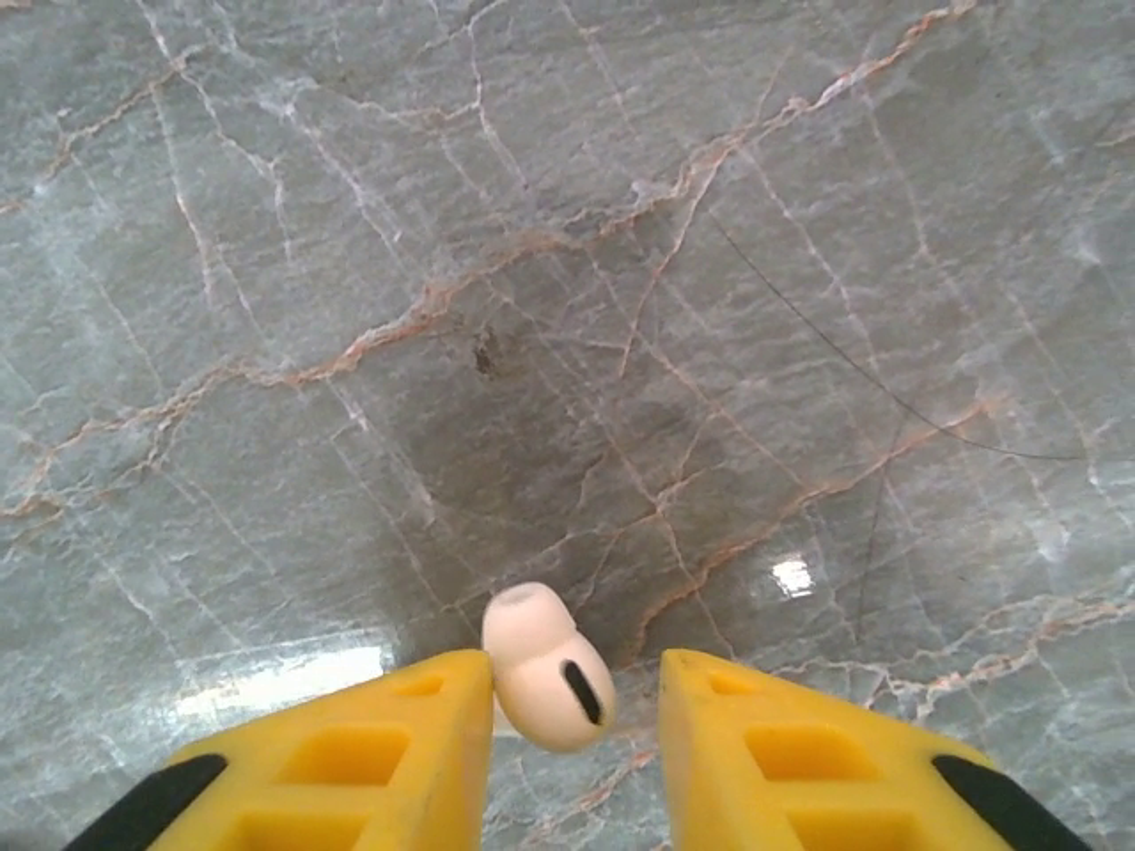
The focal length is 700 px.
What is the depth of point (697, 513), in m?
0.099
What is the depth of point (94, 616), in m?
0.100
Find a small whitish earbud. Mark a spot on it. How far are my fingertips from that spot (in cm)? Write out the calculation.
Where the fingertips would meet: pixel (577, 680), depth ≈ 9.3 cm
Small whitish earbud: pixel (554, 683), depth ≈ 9.2 cm
Ahead = object depth - fingertip depth = 9.2 - 9.3 = -0.1 cm
Right of the fingertips ≈ -0.3 cm
Down from the fingertips ≈ 0.0 cm
Distance = √(ahead² + right² + down²) = √((-0.1)² + (-0.3)² + 0.0²) = 0.3 cm
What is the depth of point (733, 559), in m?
0.100
